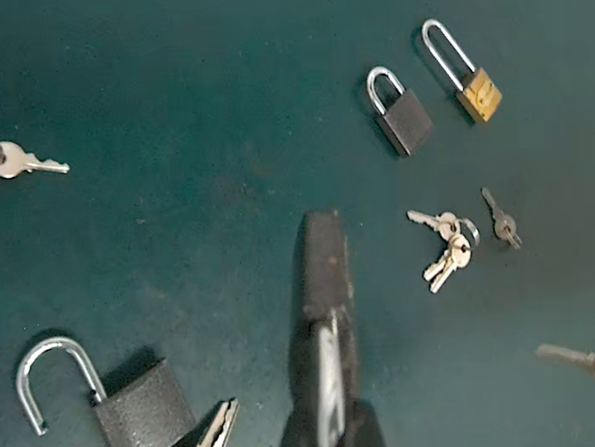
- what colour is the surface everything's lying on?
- dark green
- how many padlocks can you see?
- There are three padlocks in view.
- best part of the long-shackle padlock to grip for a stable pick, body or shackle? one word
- Body
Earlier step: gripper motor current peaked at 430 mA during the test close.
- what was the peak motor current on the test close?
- It peaked at 430 mA.
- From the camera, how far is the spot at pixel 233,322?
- approx. 28 centimetres
